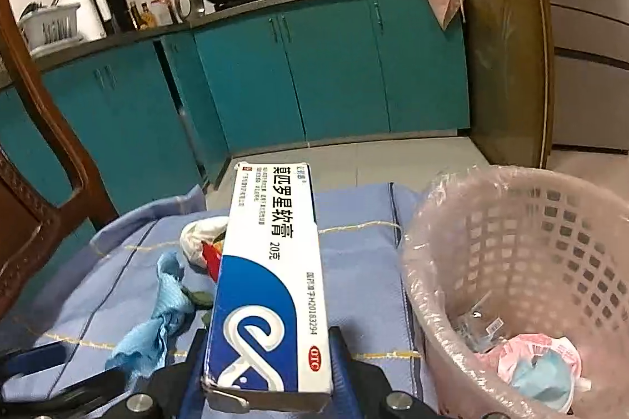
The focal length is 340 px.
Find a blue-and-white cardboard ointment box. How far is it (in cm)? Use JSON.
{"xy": [268, 358], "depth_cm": 9.7}
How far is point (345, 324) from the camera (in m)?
0.25
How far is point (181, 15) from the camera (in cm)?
162.6
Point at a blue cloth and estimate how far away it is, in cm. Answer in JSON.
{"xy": [141, 353], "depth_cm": 24.4}
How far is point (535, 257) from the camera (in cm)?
29.7
